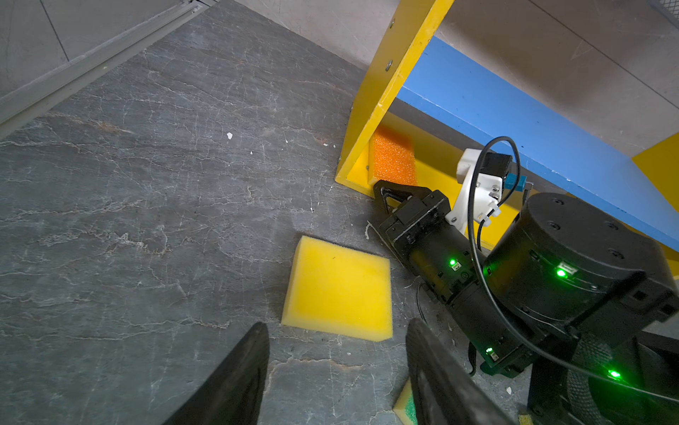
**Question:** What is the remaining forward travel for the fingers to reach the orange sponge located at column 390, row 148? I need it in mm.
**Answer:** 289 millimeters

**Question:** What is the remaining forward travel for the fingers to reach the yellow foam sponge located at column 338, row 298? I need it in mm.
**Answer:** 93 millimeters

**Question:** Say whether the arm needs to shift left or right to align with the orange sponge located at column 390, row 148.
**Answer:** right

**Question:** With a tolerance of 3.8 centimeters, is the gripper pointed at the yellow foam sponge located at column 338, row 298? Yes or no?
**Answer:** no

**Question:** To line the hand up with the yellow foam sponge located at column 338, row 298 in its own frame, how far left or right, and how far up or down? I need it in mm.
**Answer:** 2 millimeters to the right / 79 millimeters down

